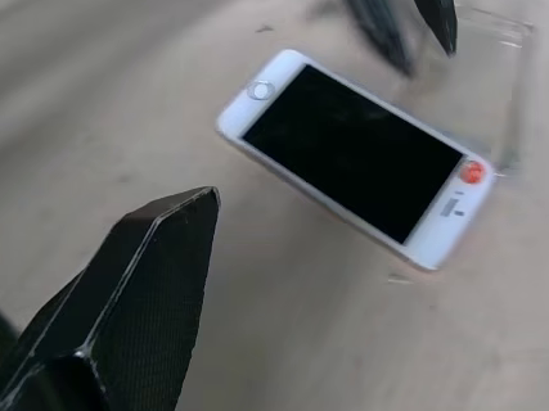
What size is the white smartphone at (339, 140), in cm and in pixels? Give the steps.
Actual size ≈ 12.5 cm
Endpoints: (249, 82), (468, 223)
Size in pixels = √((468 − 249)² + (223 − 82)²) = 260 px
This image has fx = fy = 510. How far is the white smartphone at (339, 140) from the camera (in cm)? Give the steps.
Depth = focal length × actual size ÷ size in pixels = 510 × 12.5 ÷ 260 = 24.5 cm
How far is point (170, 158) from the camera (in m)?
0.23
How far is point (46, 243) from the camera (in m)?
0.19
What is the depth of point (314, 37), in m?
0.28
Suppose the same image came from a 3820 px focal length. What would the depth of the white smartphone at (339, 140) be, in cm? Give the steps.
Depth = focal length × actual size ÷ size in pixels = 3820 × 12.5 ÷ 260 = 183.7 cm
